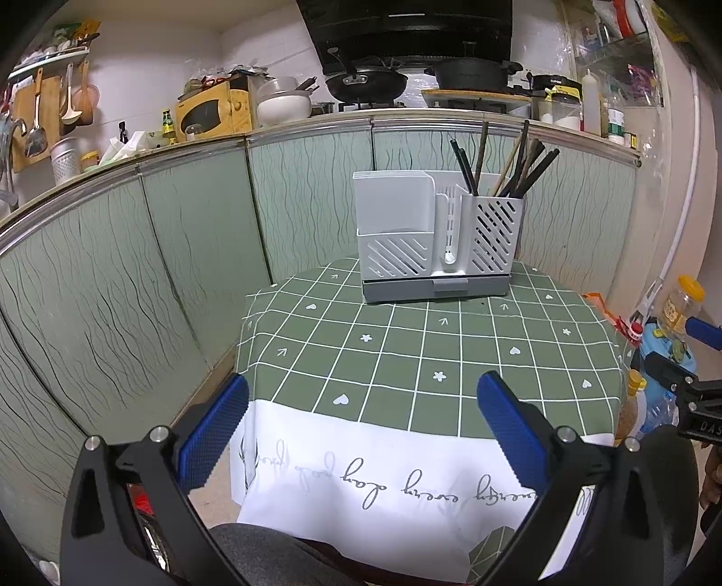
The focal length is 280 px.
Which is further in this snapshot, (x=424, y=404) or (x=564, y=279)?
(x=564, y=279)

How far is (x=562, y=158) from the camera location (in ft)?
1.85

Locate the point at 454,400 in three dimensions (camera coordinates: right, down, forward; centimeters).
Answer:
(9.6, 10.4, 26.3)

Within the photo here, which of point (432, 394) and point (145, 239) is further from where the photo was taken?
point (145, 239)

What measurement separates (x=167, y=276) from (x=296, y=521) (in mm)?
679

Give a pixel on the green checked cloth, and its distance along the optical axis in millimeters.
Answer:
(406, 360), 317 millimeters

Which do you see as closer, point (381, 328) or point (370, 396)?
point (370, 396)

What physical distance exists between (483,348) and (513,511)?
205 millimetres

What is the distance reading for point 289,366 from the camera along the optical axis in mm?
320

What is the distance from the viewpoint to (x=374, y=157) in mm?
748

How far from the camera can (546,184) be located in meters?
0.62

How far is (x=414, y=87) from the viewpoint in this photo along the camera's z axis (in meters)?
1.01

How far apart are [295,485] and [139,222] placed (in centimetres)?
65.4

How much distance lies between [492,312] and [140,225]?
0.76 metres

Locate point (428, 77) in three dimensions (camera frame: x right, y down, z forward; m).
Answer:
(0.312, -1.041, 0.963)

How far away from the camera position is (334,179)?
2.672ft

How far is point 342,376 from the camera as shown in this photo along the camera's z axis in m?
0.30

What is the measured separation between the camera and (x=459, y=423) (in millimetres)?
239

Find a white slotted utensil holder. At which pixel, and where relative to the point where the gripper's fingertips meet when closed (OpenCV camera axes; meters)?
(433, 239), offset (0.100, -0.119, 0.240)
